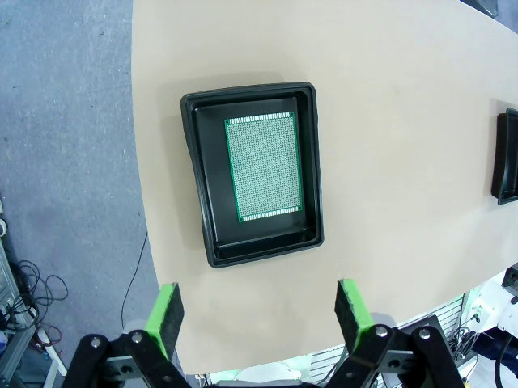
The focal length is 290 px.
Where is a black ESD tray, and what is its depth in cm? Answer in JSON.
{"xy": [235, 242], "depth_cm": 34.5}
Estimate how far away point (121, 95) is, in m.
1.02
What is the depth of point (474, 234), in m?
0.47
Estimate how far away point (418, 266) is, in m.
0.45
